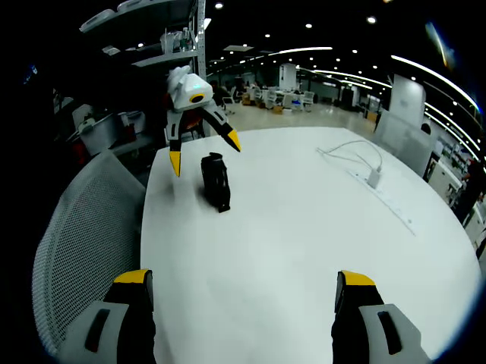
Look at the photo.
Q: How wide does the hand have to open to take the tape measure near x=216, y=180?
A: 50 mm.
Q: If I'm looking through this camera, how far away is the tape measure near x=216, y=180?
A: 303 mm.
